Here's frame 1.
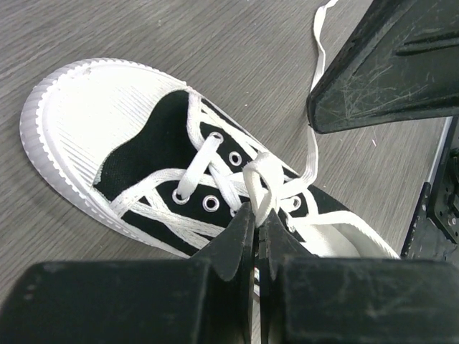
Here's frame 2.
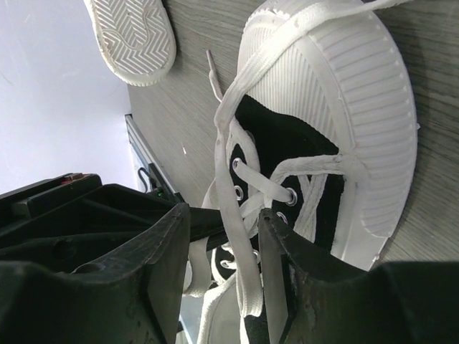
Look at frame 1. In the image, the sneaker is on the left.
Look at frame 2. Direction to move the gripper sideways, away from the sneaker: left.
